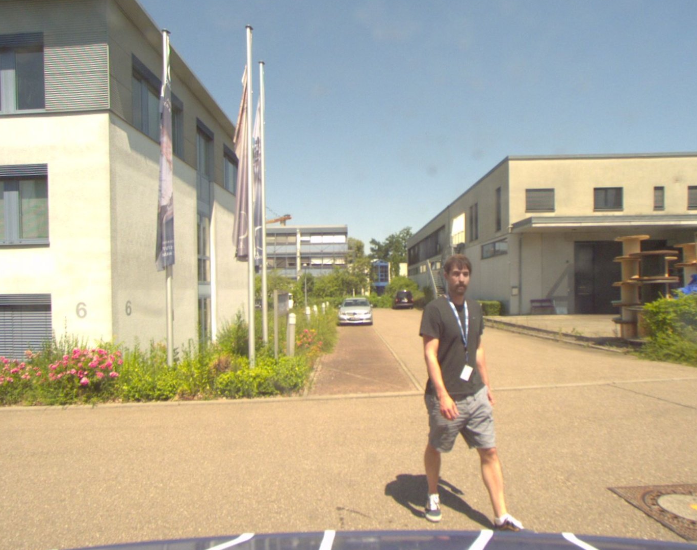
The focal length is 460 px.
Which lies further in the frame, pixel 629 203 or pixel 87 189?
pixel 629 203

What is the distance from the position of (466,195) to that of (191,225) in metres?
25.9

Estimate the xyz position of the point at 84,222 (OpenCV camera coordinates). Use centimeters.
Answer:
(-646, -127, 1111)

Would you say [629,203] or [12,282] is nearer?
[12,282]

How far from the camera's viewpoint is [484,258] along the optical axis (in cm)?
3236

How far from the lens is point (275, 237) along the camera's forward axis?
66116mm

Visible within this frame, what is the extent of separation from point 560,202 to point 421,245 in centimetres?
3625

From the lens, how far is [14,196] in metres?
11.4

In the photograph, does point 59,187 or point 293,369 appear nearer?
point 293,369

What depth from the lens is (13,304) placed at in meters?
11.2

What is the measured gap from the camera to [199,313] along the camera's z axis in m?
16.7

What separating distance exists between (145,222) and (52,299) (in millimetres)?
3163

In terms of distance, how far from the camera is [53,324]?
11099 millimetres

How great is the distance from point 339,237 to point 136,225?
158ft

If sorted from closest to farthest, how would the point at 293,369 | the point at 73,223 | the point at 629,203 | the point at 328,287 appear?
1. the point at 293,369
2. the point at 73,223
3. the point at 629,203
4. the point at 328,287

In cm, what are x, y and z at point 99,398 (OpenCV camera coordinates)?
(-417, 206, 745)

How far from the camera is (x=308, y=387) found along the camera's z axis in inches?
331

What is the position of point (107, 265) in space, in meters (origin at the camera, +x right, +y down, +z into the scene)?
(-5.91, -0.21, 11.08)

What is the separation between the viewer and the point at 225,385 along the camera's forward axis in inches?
297

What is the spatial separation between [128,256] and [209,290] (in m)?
6.52

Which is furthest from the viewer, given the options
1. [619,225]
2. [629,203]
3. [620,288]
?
[629,203]

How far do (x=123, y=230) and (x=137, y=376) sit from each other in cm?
508

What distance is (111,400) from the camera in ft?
24.5
